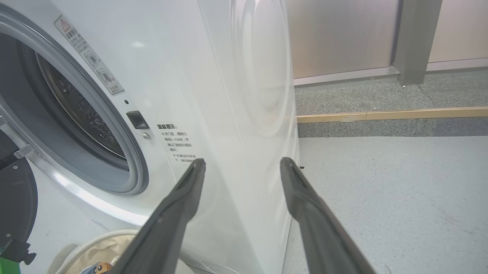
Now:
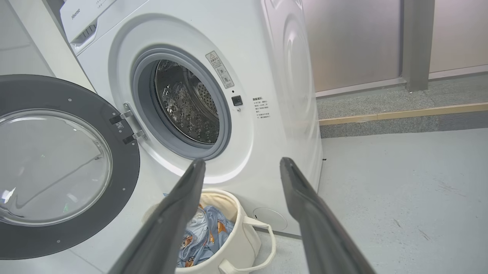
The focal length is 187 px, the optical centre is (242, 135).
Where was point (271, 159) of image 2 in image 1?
[212, 220]
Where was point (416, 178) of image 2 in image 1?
[411, 201]
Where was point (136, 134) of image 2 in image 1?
[21, 150]
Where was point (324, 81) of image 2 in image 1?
[305, 67]
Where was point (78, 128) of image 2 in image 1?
out of view
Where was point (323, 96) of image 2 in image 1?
[304, 85]
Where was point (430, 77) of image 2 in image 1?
[427, 69]
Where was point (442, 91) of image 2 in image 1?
[439, 87]
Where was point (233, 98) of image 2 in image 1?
[130, 115]
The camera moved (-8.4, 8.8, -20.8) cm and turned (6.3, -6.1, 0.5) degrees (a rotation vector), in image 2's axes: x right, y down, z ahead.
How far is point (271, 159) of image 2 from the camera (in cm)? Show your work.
Same point in image 1: (212, 220)
Lens distortion: small
Without the rotation = (212, 220) rotated by (-6.3, 6.1, -0.5) degrees = (232, 245)
Parallax in y = 245 - 159 = 86 px
Pixels from centre = 245 - 135 = 110 px
Depth = (focal length * move down - pixels from centre * move ahead) / parallax = (187 * 8.8 - 110 * (-20.8)) / 86 = (1645.6 - (-2288)) / 86 = 3933.6 / 86 = 45.7 cm
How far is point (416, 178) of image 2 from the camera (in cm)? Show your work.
Same point in image 1: (411, 201)
Lens distortion: too large to triangulate
Estimated depth: about 65.6 cm
